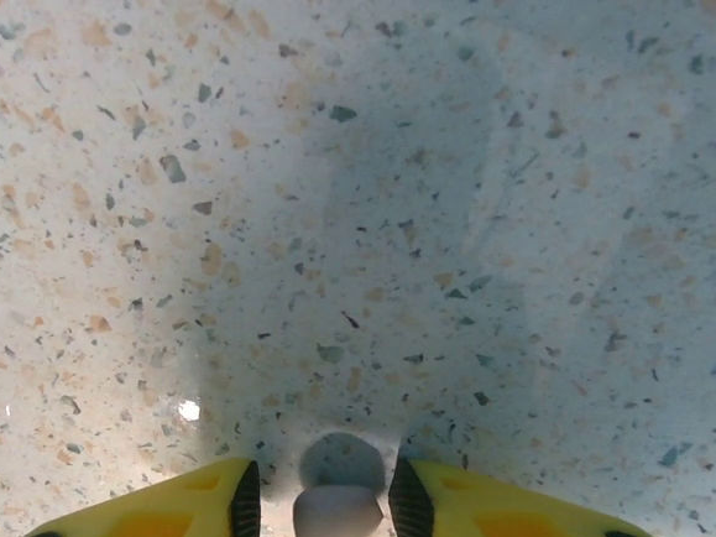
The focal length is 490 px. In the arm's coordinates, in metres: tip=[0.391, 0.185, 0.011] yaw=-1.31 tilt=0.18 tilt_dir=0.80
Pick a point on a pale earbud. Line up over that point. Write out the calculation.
Pale earbud: at (336, 526)
Where the gripper would land: (329, 481)
Error right in the image ≈ 0.002 m
Error up in the image ≈ -0.003 m
Image right, in the arm's axes = (cos(yaw), sin(yaw)) = (cos(-1.31), sin(-1.31)) = (0.258, -0.966)
Image up, in the arm's axes = (-sin(yaw), cos(yaw)) = (0.966, 0.258)
Move = error right × image right + error up × image up = 0.002 × (0.258, -0.966) + (-0.003) × (0.966, 0.258) = (-0.002, -0.003) m
New position = tip + move = (0.391, 0.185) + (-0.002, -0.003) = (0.389, 0.182) m
Length of the move = √((-0.002)² + (-0.003)²) = 0.004 m
Lined up already (within 0.02 m)? 0.004 < 0.02, so yes
